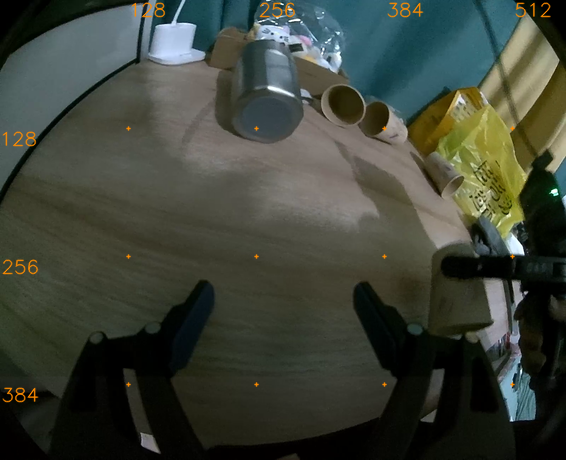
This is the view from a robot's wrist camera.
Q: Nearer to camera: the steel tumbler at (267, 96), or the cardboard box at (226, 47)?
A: The steel tumbler, I think.
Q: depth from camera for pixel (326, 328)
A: 13.9 centimetres or so.
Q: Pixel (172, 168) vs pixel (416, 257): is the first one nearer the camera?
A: yes
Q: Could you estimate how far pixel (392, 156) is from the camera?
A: 34.4 centimetres or so.
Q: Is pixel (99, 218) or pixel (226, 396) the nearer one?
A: That's pixel (226, 396).
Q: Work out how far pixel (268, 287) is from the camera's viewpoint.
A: It's about 14.1 centimetres away.
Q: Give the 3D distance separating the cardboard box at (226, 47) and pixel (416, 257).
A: Somewhere around 42.9 centimetres.
